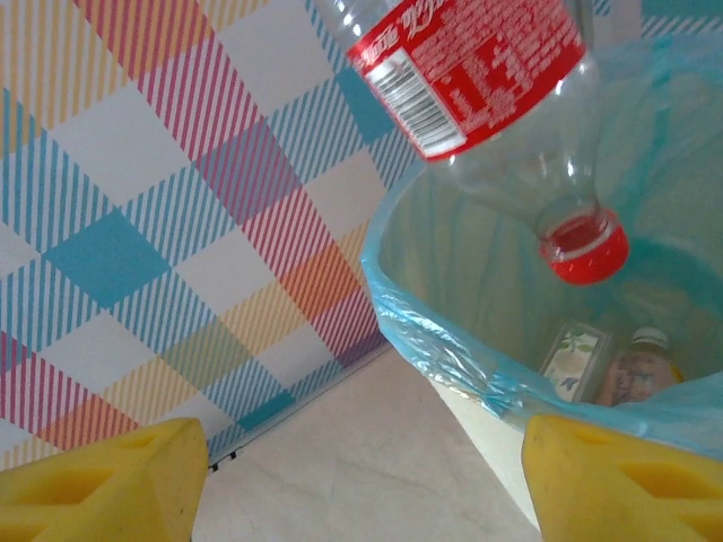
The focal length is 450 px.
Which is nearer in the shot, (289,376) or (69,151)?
(69,151)

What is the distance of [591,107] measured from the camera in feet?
0.451

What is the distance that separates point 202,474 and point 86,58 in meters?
0.410

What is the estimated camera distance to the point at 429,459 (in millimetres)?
486

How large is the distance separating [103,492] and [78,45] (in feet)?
1.396

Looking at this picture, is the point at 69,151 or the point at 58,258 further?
the point at 58,258

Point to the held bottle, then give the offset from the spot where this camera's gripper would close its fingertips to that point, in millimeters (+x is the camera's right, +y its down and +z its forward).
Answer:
[476, 79], offset (32, -90, 32)

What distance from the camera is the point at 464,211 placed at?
35.7 centimetres

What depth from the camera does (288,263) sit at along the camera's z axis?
0.555 m

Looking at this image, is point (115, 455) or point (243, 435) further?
point (243, 435)

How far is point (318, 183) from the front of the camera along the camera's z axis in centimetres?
51.7

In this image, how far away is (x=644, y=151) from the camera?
323mm

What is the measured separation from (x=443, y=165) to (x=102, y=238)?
1.383ft

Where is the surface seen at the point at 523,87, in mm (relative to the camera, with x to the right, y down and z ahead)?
(48, -53, 126)

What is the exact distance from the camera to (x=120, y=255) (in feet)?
1.537

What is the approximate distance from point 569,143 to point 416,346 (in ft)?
0.361

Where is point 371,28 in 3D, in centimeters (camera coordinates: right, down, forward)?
(0.4, -6.9, 12.5)

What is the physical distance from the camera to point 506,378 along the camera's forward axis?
17.5 cm
